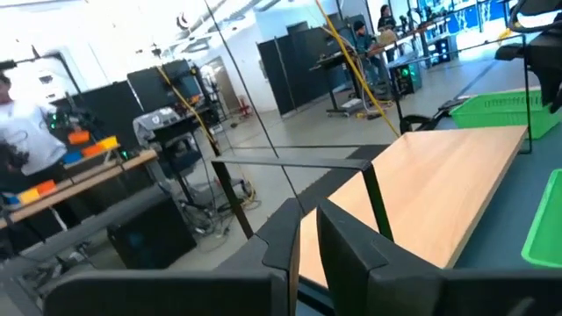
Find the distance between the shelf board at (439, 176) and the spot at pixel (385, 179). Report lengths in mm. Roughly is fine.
74
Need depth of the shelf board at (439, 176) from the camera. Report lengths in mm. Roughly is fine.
381
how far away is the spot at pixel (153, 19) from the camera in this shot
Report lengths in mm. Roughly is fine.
4491
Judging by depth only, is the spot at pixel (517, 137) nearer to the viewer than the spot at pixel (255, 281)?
no
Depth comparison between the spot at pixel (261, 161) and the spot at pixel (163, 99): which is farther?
spot at pixel (163, 99)
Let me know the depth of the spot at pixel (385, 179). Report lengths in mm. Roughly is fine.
426
